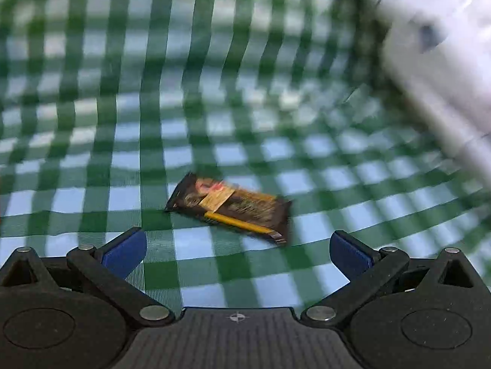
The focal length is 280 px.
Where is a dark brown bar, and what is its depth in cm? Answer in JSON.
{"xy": [231, 206], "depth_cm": 25.0}
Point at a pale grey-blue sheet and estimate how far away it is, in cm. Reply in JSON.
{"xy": [459, 35], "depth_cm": 32.3}
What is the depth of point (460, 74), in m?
0.31
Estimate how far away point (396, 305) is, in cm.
5.3
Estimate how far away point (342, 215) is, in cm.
27.3
